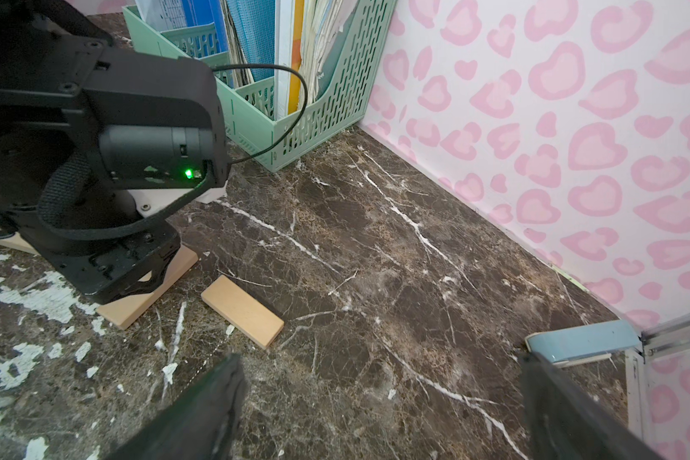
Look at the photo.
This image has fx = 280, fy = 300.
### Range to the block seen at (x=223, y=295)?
312 mm.

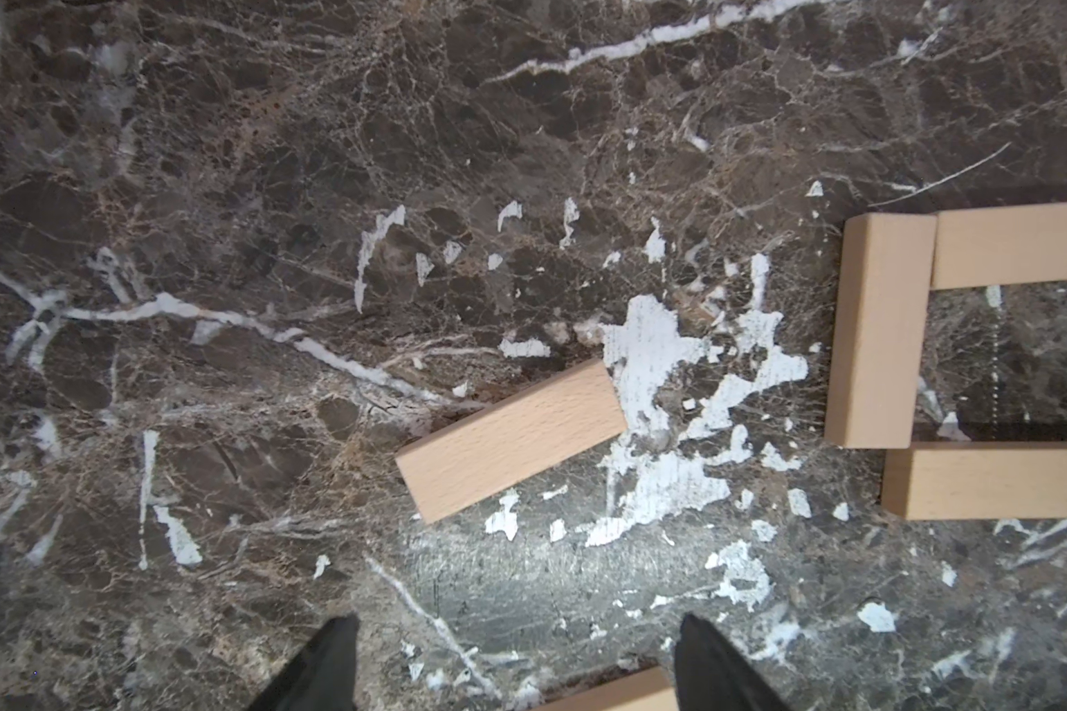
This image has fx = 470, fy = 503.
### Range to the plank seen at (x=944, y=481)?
198 mm.

